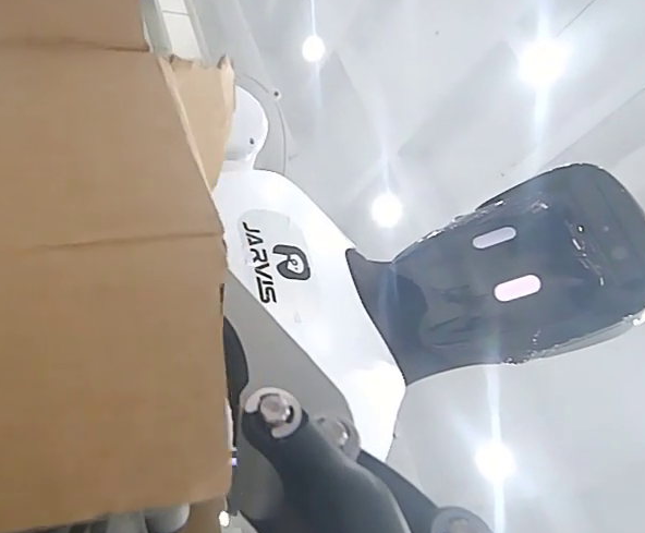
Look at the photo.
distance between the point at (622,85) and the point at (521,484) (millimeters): 2878
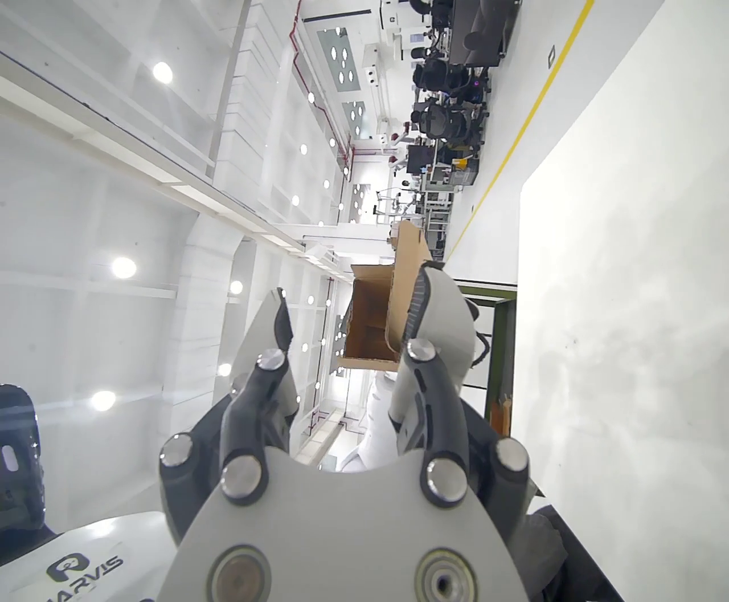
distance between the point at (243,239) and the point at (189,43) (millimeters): 3071
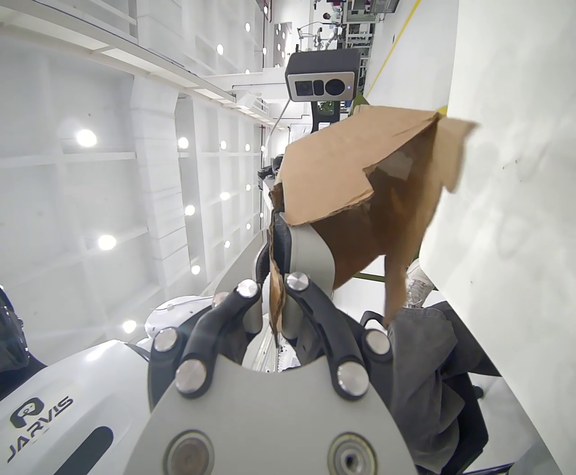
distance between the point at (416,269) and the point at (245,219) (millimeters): 5756
